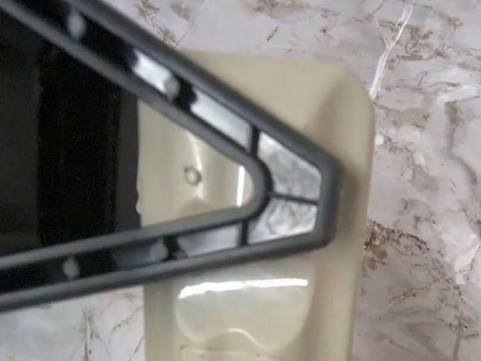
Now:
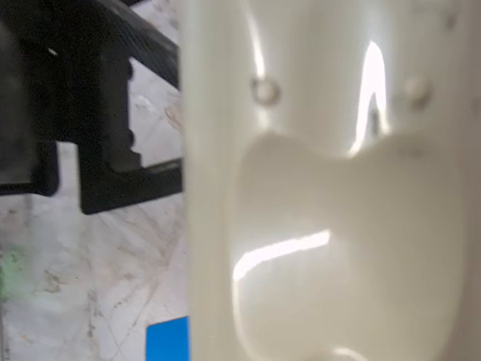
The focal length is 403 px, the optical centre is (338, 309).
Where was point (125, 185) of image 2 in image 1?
moved
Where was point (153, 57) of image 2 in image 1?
moved
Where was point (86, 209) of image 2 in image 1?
moved
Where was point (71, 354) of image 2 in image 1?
out of view
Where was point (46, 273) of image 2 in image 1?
hidden
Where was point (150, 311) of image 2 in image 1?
hidden
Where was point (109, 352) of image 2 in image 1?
out of view
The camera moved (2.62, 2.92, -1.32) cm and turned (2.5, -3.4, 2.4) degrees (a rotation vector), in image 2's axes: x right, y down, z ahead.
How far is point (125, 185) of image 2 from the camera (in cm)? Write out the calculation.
In image 1: it moved, so can't triangulate
Depth ≈ 14.3 cm
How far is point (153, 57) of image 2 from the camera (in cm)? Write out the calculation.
In image 1: it moved, so can't triangulate
Depth ≈ 12.9 cm
